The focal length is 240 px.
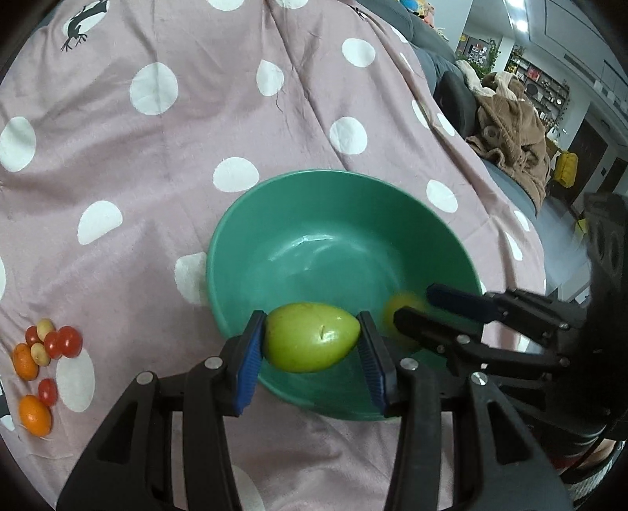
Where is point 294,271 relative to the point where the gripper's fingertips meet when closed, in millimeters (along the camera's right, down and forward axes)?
(-19, -21, 103)

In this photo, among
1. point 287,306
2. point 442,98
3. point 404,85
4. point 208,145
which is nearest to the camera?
point 287,306

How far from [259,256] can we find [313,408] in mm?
147

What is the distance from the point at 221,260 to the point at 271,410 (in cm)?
10.5

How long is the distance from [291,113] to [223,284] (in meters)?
0.33

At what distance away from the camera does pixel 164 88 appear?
0.657ft

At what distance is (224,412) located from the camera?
0.204 ft

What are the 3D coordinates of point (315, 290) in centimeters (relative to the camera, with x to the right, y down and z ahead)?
(0.1, 3.1, 22.7)

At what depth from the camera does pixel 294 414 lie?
0.417 feet

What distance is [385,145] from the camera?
1.228 feet

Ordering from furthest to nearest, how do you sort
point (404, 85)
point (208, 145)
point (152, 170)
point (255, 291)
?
point (404, 85), point (208, 145), point (152, 170), point (255, 291)

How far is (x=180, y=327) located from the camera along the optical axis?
16.5 centimetres

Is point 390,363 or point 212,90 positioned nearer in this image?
point 390,363

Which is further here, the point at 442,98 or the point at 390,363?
the point at 442,98

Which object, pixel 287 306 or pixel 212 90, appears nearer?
pixel 287 306

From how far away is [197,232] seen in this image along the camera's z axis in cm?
23.7

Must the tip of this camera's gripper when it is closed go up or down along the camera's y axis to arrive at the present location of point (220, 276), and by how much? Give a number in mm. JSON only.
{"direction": "up", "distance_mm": 22}

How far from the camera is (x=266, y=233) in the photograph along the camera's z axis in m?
0.22

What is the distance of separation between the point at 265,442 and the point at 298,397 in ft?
0.21

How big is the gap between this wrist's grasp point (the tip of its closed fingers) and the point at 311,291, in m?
0.10

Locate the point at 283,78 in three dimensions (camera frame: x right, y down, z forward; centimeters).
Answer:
(-5.3, -30.9, 33.1)

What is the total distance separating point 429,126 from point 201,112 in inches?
16.31

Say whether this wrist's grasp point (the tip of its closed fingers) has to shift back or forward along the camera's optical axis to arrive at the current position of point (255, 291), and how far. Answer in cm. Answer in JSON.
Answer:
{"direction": "forward", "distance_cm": 7.7}

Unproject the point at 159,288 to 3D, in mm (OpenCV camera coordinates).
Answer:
(-135, 27, 179)

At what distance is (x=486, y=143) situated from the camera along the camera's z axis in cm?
77.6

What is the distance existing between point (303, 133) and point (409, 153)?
19.1cm

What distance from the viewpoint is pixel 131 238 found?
0.20 meters
